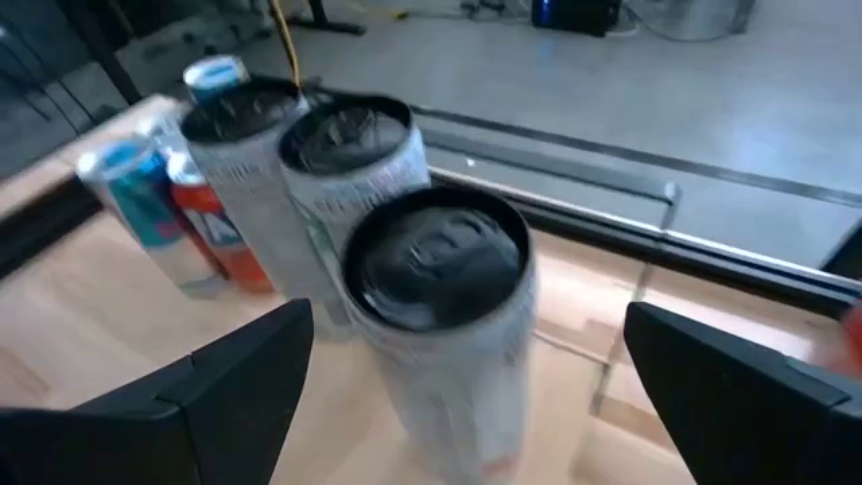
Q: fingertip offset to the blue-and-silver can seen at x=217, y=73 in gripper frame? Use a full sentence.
Using the gripper's own axes, the move from the fingertips to the blue-and-silver can seen at x=217, y=73 is 21 centimetres left, 6 centimetres up and 32 centimetres forward.
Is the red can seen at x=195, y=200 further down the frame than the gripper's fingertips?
No.
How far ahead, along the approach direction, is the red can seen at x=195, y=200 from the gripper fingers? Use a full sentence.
The remaining forward travel before the fingers are even with the red can seen at x=195, y=200 is 20 centimetres.
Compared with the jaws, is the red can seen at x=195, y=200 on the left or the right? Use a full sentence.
The side of the gripper that the red can seen at x=195, y=200 is on is the left.
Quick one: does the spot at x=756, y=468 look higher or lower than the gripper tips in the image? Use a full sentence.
The spot at x=756, y=468 is lower in the image.
